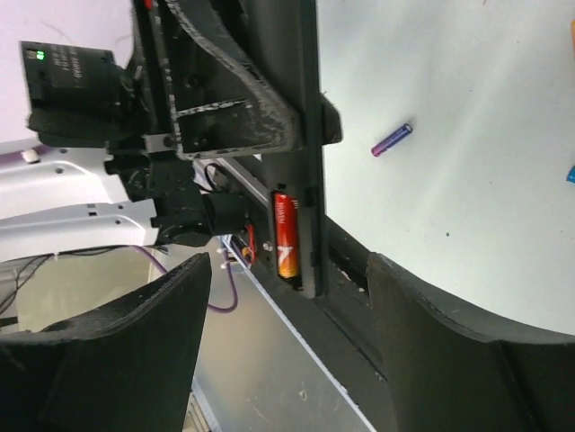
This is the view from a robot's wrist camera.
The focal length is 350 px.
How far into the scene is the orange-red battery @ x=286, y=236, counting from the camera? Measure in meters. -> 0.164 m.
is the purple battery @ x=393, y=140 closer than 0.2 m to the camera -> No.
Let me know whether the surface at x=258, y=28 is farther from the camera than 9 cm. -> Yes.
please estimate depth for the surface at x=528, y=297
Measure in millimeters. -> 255 mm.
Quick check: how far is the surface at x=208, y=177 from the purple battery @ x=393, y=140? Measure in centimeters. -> 32.5 cm.
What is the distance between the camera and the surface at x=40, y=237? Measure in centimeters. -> 36.6 cm.
